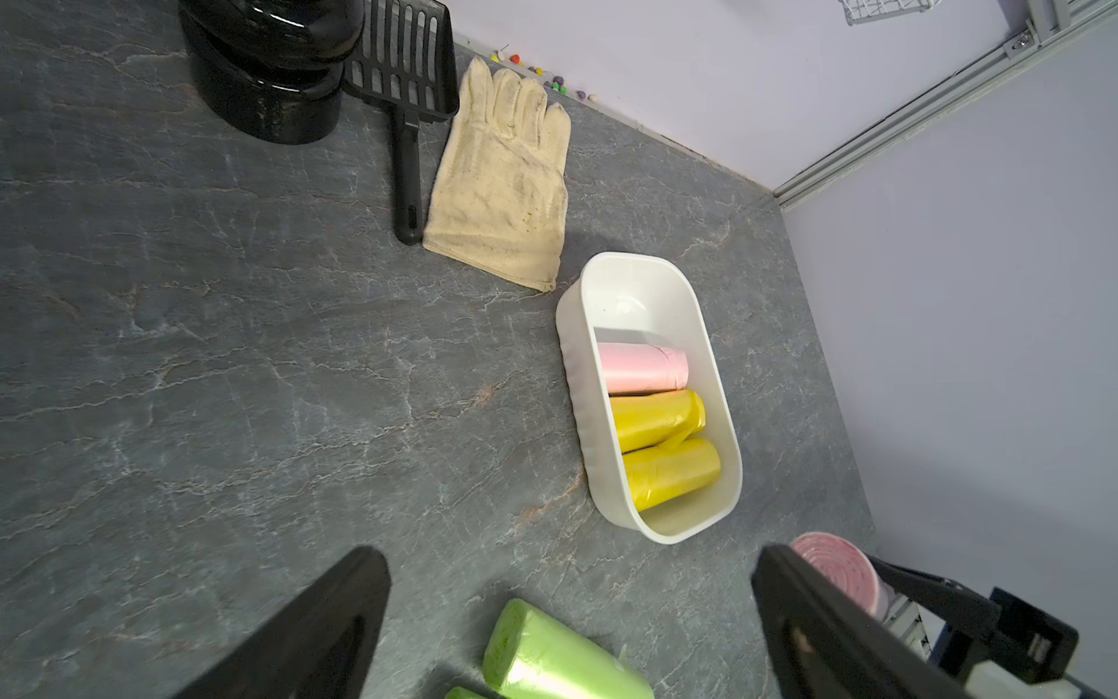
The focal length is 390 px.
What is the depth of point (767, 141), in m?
0.700
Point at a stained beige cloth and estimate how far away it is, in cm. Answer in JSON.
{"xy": [498, 197], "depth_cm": 39.0}
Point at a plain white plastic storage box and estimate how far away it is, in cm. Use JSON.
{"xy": [630, 299], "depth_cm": 46.0}
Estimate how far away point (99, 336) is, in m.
0.215
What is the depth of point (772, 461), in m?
0.546
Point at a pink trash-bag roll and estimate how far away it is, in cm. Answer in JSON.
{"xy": [638, 367], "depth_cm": 37.7}
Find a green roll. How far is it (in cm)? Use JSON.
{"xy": [541, 661], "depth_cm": 25.9}
